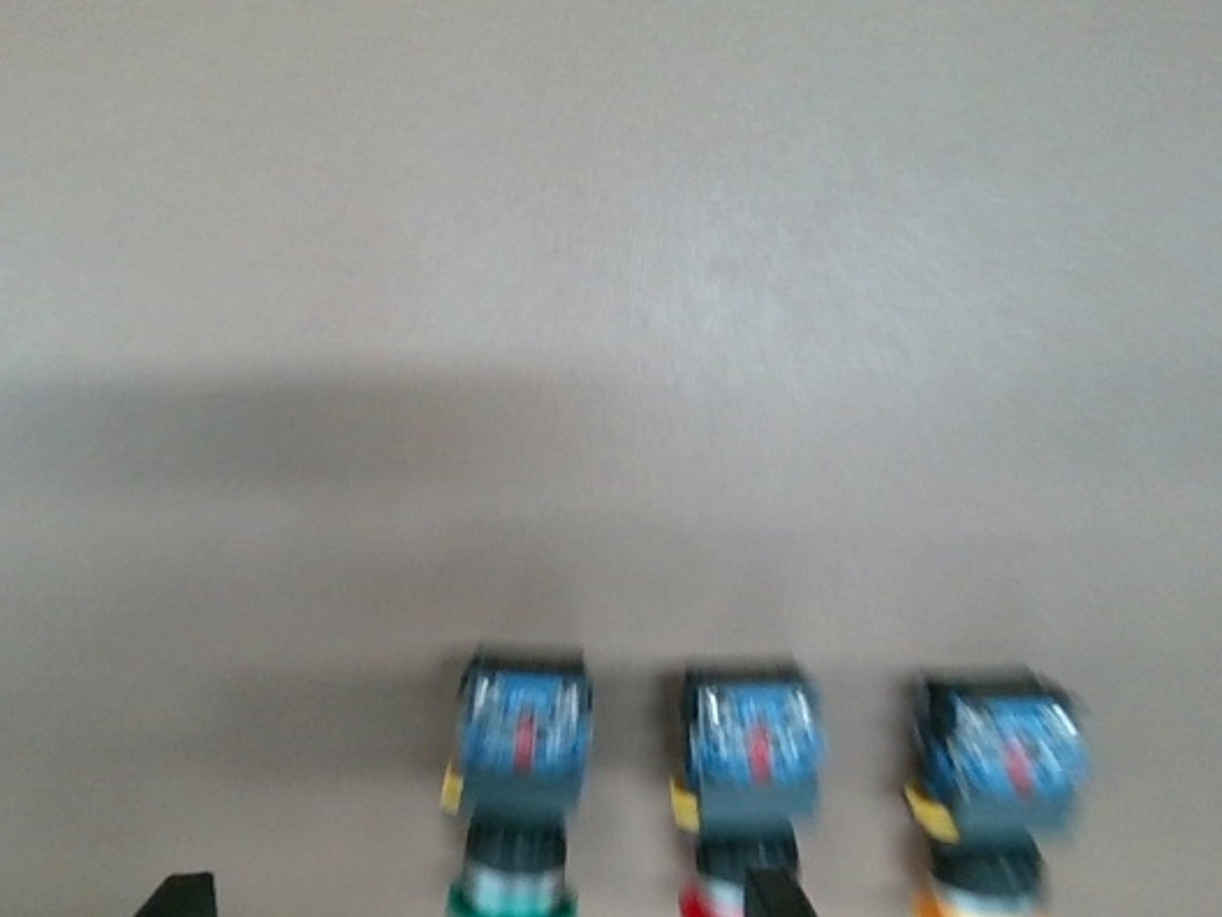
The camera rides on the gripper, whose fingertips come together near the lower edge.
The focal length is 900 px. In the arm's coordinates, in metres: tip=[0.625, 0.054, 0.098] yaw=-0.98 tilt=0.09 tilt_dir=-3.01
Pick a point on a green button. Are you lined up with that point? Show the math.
Green button: pixel (512, 800)
Spot straight below the gripper: (505, 739)
Error right in the image ≈ 0.001 m
Error up in the image ≈ -0.018 m
Image right, in the arm's axes = (cos(yaw), sin(yaw)) = (cos(-0.98), sin(-0.98)) = (0.557, -0.830)
Image up, in the arm's axes = (-sin(yaw), cos(yaw)) = (0.830, 0.557)
Move = error right × image right + error up × image up = 0.001 × (0.557, -0.830) + (-0.018) × (0.830, 0.557) = (-0.014, -0.011) m
Target = tip + move = (0.625, 0.054) + (-0.014, -0.011) = (0.611, 0.043) m
Length of the move = √((-0.014)² + (-0.011)²) = 0.018 m
Lined up (within 0.02 m)? 0.018 < 0.02, so yes
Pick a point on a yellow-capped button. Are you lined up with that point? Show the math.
Yellow-capped button: pixel (994, 811)
Spot straight below the gripper: (505, 739)
Error right in the image ≈ 0.129 m
Error up in the image ≈ -0.023 m
Image right, in the arm's axes = (cos(yaw), sin(yaw)) = (cos(-0.98), sin(-0.98)) = (0.557, -0.830)
Image up, in the arm's axes = (-sin(yaw), cos(yaw)) = (0.830, 0.557)
Move = error right × image right + error up × image up = 0.129 × (0.557, -0.830) + (-0.023) × (0.830, 0.557) = (0.053, -0.120) m
Target = tip + move = (0.625, 0.054) + (0.053, -0.120) = (0.678, -0.066) m
Length of the move = √(0.053² + (-0.120)²) = 0.131 m
Lined up (within 0.02 m)? 0.131 ≥ 0.02, so no
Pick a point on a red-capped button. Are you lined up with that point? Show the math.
Red-capped button: pixel (744, 800)
Spot straight below the gripper: (505, 739)
Error right in the image ≈ 0.063 m
Error up in the image ≈ -0.018 m
Image right, in the arm's axes = (cos(yaw), sin(yaw)) = (cos(-0.98), sin(-0.98)) = (0.557, -0.830)
Image up, in the arm's axes = (-sin(yaw), cos(yaw)) = (0.830, 0.557)
Move = error right × image right + error up × image up = 0.063 × (0.557, -0.830) + (-0.018) × (0.830, 0.557) = (0.020, -0.062) m
Target = tip + move = (0.625, 0.054) + (0.020, -0.062) = (0.645, -0.008) m
Length of the move = √(0.020² + (-0.062)²) = 0.065 m
Lined up (within 0.02 m)? 0.065 ≥ 0.02, so no
